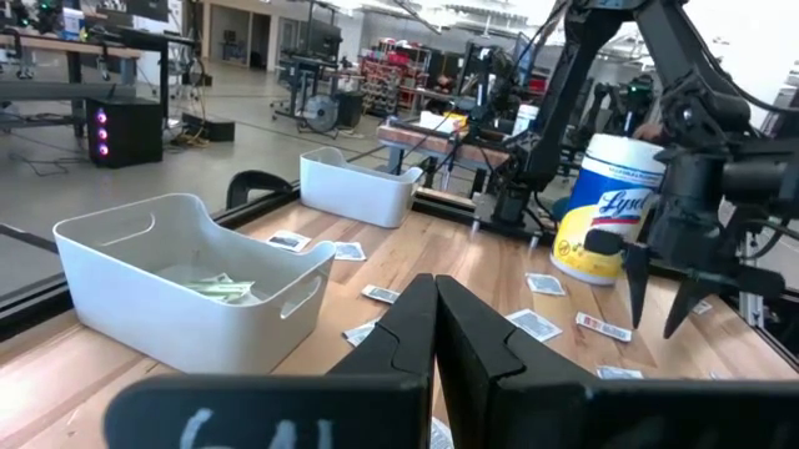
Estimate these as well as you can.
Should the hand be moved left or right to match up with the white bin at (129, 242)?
left

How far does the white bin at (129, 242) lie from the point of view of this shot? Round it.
38cm

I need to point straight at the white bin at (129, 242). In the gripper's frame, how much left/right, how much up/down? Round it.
left 27cm, down 8cm

